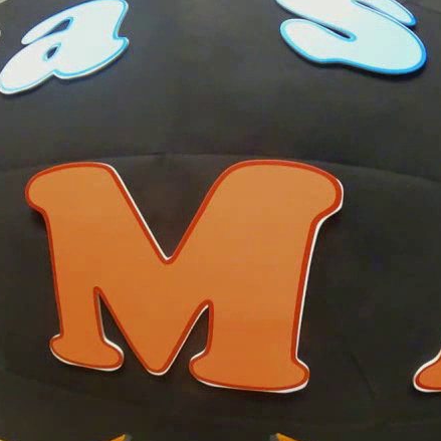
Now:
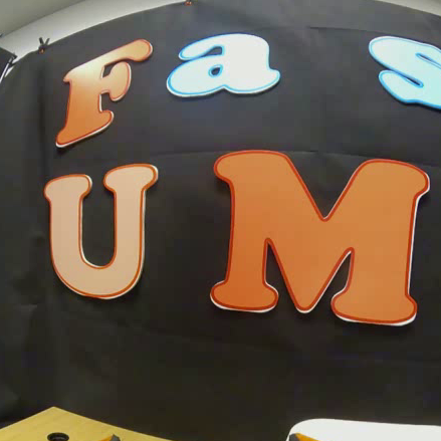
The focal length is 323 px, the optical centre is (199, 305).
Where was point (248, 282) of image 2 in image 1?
[85, 338]
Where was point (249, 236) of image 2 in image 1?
[74, 284]
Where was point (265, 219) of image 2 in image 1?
[91, 262]
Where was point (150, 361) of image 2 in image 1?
[21, 400]
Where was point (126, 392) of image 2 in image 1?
[12, 424]
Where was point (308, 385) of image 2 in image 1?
[178, 439]
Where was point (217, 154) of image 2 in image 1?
[34, 171]
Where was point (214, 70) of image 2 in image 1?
[50, 52]
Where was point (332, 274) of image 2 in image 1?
[185, 332]
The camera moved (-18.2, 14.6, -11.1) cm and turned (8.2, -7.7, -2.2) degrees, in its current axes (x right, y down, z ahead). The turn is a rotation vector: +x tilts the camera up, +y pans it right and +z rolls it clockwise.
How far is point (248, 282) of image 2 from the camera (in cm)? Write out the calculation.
Same point in image 1: (85, 338)
Lens distortion: too large to triangulate
Depth ~ 53.5 cm
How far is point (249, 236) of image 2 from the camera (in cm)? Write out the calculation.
Same point in image 1: (74, 284)
Lens distortion: too large to triangulate
Depth ~ 51.3 cm
